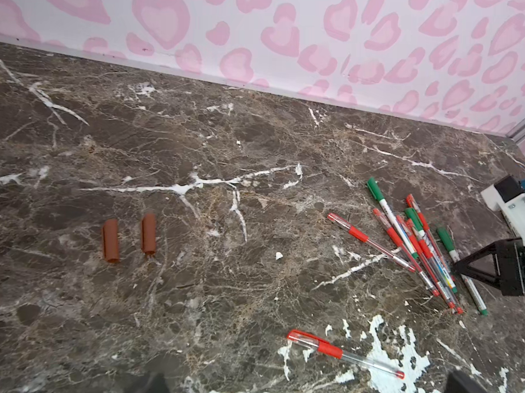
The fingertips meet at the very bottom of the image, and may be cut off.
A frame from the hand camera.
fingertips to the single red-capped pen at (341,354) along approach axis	6.6 inches
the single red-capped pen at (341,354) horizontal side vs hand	Right
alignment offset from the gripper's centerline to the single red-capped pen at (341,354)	1.8 inches to the right and 7.3 inches down
